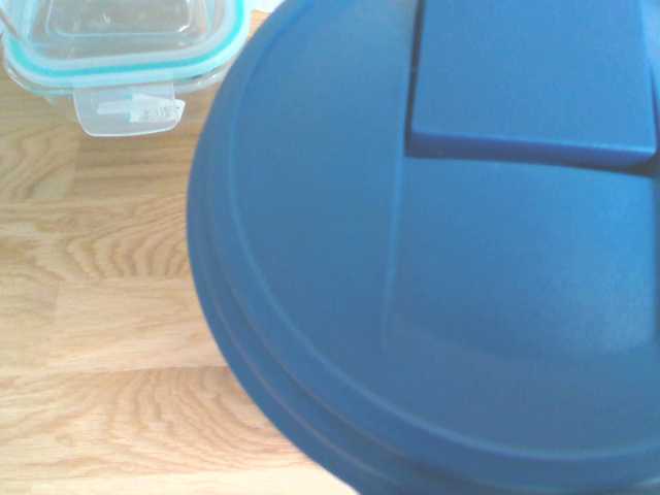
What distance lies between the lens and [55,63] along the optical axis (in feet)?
0.98

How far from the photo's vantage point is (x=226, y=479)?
0.29 metres

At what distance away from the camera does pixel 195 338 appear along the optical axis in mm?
316

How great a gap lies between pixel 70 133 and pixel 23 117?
3.1cm

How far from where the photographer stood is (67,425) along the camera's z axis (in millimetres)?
300

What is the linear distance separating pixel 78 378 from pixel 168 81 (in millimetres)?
152

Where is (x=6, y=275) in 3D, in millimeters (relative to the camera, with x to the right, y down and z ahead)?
(-169, 18, 329)

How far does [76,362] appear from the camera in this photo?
312mm

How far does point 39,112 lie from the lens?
368 millimetres

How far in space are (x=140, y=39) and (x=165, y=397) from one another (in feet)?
0.58

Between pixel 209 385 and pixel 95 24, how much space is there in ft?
0.62

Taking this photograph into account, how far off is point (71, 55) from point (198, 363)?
6.39 inches

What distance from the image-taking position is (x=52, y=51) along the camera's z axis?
0.999ft

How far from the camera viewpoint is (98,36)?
0.32 m

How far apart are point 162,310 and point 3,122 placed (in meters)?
0.15

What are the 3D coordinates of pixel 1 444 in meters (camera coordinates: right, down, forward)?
(-0.155, 0.096, 0.296)

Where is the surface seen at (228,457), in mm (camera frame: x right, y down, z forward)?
(-48, 101, 295)

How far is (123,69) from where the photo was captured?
302 millimetres
